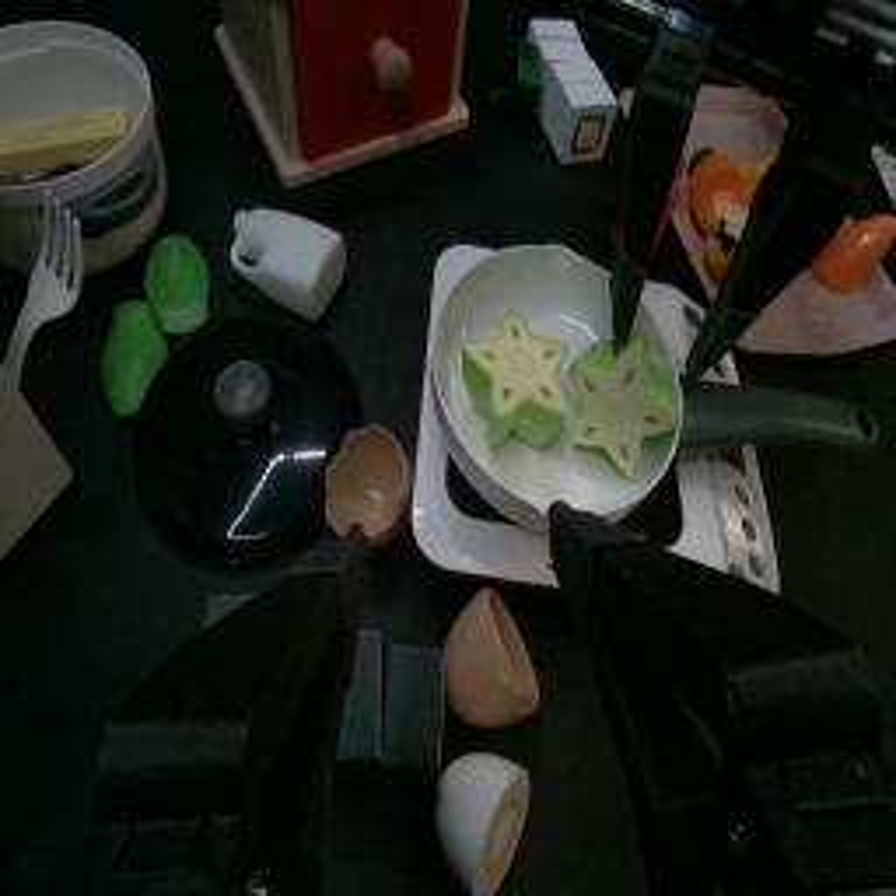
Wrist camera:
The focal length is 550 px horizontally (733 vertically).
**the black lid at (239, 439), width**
3.6 inches.

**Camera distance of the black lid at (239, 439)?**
10.5 inches.

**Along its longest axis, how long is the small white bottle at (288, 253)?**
2.5 inches.

